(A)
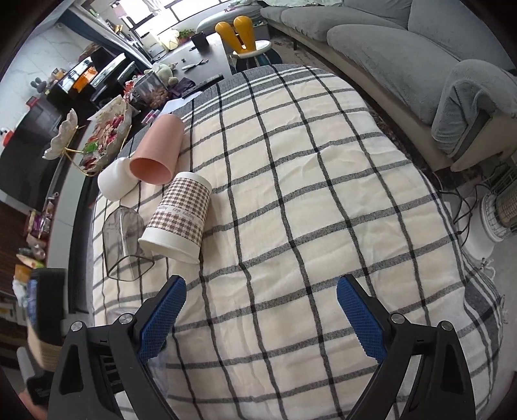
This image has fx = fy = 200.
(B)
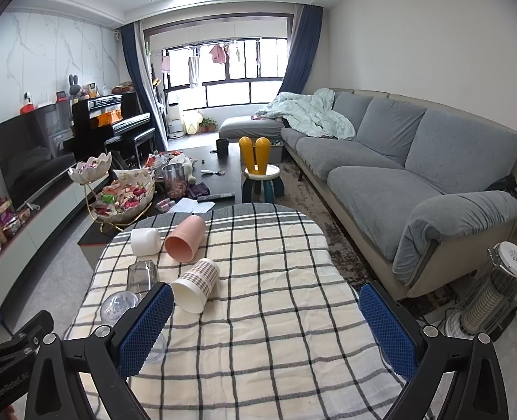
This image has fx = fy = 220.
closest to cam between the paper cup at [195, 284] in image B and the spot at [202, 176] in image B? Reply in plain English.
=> The paper cup at [195, 284] in image B, by the look of it.
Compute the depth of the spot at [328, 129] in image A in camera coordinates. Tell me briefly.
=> 23.5 cm from the camera.
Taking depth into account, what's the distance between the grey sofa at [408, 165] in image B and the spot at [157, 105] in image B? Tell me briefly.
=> Around 354.1 cm.
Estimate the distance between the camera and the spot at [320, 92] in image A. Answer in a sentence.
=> Its depth is about 26.2 cm.
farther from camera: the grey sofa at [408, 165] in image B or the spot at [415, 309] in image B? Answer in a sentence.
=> That would be the grey sofa at [408, 165] in image B.
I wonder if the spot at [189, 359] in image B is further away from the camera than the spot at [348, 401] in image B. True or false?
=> true
